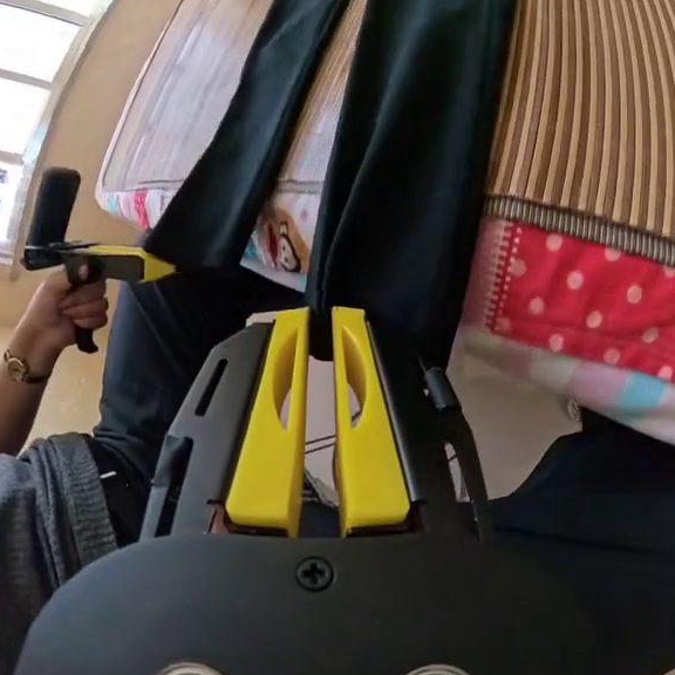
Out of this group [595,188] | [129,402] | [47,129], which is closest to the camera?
[595,188]

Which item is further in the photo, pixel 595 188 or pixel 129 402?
pixel 129 402

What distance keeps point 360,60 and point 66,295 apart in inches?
14.17

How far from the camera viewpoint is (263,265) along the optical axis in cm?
31.1

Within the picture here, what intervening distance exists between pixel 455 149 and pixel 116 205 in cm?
87.6

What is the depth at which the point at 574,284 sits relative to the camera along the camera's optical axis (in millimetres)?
130

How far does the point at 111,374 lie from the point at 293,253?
0.347 meters

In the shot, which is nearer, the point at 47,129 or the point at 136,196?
the point at 136,196

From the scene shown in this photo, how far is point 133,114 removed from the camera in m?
0.750

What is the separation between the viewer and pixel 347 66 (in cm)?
22.0

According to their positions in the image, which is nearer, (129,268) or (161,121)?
(129,268)

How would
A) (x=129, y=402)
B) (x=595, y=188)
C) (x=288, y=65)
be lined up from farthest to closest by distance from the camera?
(x=129, y=402) → (x=288, y=65) → (x=595, y=188)

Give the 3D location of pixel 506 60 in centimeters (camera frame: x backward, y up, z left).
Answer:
(-13.6, 15.9, -10.3)

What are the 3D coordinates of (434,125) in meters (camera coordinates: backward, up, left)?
(-0.153, 0.114, -0.054)

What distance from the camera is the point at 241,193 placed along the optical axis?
0.861 ft

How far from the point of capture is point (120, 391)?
0.399 m

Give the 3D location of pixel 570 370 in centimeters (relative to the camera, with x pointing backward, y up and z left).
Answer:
(-14.6, -1.8, -12.0)

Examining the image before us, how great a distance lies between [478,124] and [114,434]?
1.677 feet

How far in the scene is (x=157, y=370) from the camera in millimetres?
402

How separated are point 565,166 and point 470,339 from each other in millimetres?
107

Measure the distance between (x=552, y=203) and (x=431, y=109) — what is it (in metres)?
0.082

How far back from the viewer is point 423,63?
14.4 centimetres

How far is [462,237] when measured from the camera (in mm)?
151
